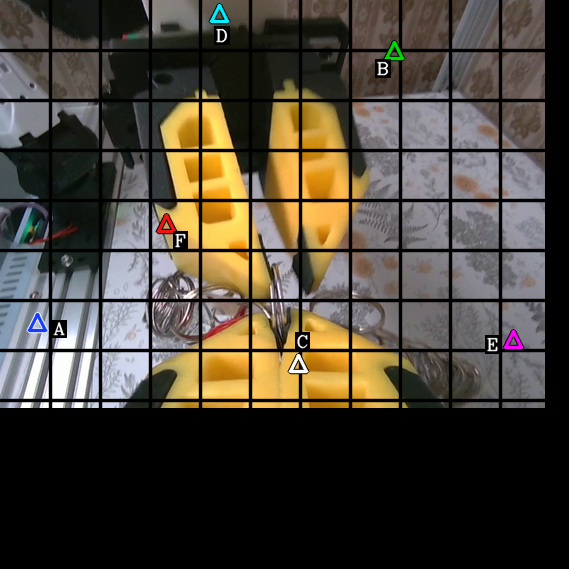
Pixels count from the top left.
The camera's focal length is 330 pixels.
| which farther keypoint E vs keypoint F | keypoint E |
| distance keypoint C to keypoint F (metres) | 0.052 |
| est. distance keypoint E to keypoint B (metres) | 0.614 |
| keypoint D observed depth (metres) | 0.134 |
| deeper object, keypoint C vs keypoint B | keypoint B |
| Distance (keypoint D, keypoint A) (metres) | 0.402 |
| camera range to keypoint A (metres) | 0.371 |
